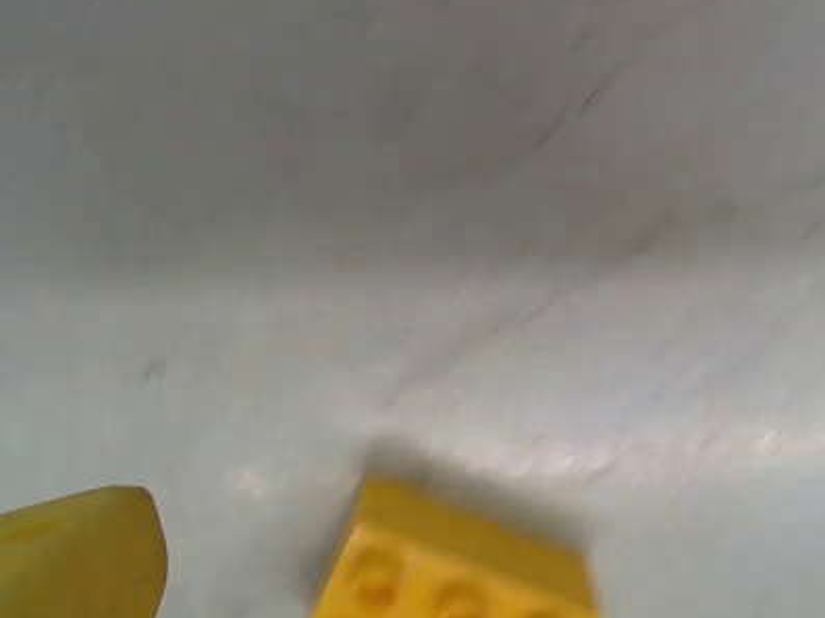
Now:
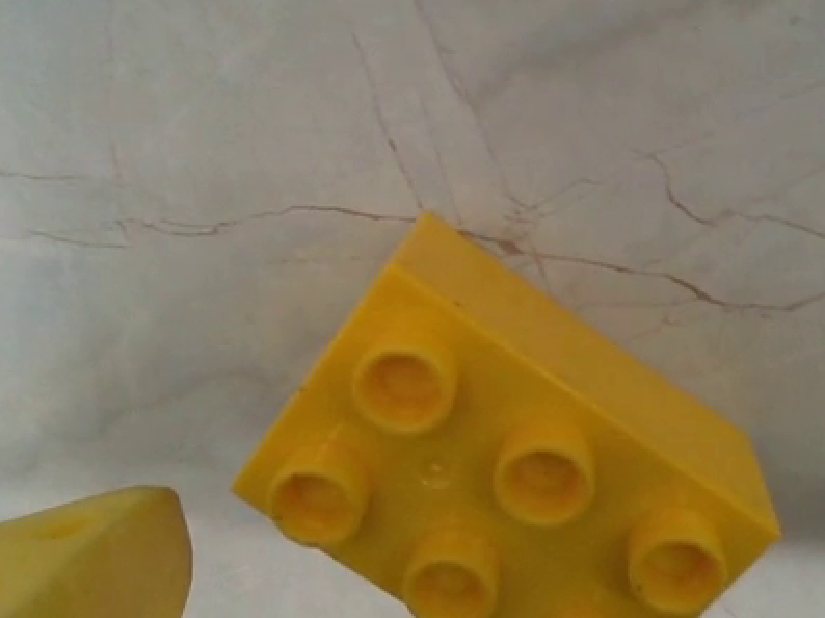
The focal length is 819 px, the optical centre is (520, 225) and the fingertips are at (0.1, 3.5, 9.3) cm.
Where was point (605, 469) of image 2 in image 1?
[496, 615]
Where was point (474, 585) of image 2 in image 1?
out of view
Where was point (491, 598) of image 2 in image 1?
out of view
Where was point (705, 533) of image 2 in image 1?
out of view
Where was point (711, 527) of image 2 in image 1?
out of view
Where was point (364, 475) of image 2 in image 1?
out of view
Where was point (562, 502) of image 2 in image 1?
out of view
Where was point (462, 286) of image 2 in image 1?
[404, 522]
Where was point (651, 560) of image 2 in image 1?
out of view
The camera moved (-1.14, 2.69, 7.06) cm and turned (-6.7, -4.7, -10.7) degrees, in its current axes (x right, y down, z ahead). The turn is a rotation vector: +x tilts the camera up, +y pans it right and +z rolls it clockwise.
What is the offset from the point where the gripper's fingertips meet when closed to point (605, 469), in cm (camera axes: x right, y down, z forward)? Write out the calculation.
Same point in image 1: (496, 615)
Lens distortion: small
Corrected for the turn = (496, 615) rotated by (6.7, 4.7, 10.7) degrees = (503, 499)
Parallax in x = 503 - 605 = -102 px
Pixels from centre = 503 - 520 = -17 px
Depth = (focal length × move right - pixels from centre × move ahead) / parallax = (819 × (-1.14) - (-17) × 7.06) / (-102) = (-933.66 - (-120.02)) / (-102) = -813.64 / (-102) = 8.0 cm
Right of the camera = (x - centre x) × depth / focal length = (605 - 520) × 8.0 / 819 = 0.8 cm
Down from the camera = (y - centre y) × depth / focal length = (469 - 225) × 8.0 / 819 = 2.4 cm
From the fingertips = (right, down, depth) - fingertips = (0.8, 2.4, 8.0) - (0.1, 3.5, 9.3) = (0.7, -1.1, -1.3) cm
Would closing now pinch that exact spot? maybe
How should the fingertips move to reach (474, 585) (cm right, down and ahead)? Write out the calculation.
Same point in image 1: out of view, so can't triangulate
Estimated depth ≈ 8.2 cm
Right of the camera = (x - centre x) × depth / focal length = (474 - 520) × 8.2 / 819 = -0.5 cm
Down from the camera = (y - centre y) × depth / focal length = (585 - 225) × 8.2 / 819 = 3.6 cm
From the fingertips = (right, down, depth) - fingertips = (-0.5, 3.6, 8.2) - (0.1, 3.5, 9.3) = (-0.6, 0.1, -1.1) cm
Would closing now pinch that exact spot? yes
